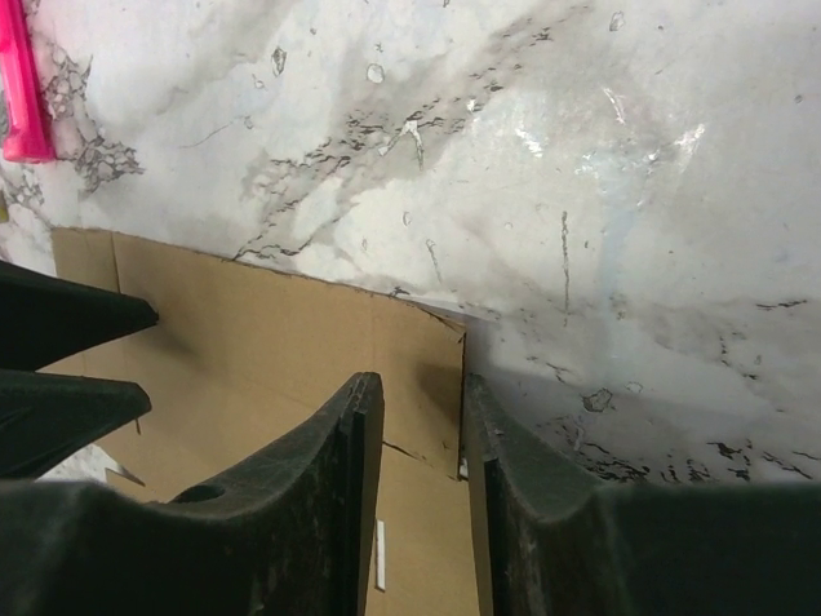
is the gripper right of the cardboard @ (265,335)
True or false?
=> true
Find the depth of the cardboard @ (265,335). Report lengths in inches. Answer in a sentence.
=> In camera coordinates, the cardboard @ (265,335) has a depth of 8.1 inches.
